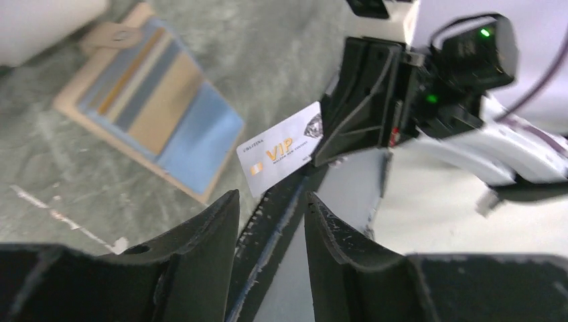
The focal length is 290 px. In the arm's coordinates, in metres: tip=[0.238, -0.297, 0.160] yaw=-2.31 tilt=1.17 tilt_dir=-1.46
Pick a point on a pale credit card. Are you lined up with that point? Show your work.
Pale credit card: at (274, 153)
Going straight down, the gripper lands at: (119, 169)
Gap right in the picture ≈ 0.083 m
Gap up in the picture ≈ 0.012 m
Picture right, in the arm's axes = (cos(yaw), sin(yaw)) = (cos(-2.31), sin(-2.31)) = (-0.674, -0.739)
Picture up, in the arm's axes = (-sin(yaw), cos(yaw)) = (0.739, -0.674)
Move = gap right × picture right + gap up × picture up = 0.083 × (-0.674, -0.739) + 0.012 × (0.739, -0.674) = (-0.047, -0.069) m
Goal = tip + move = (0.238, -0.297) + (-0.047, -0.069) = (0.191, -0.366) m
Distance to move = √((-0.047)² + (-0.069)²) = 0.083 m
Lined up (within 0.02 m)? 0.083 ≥ 0.02, so no
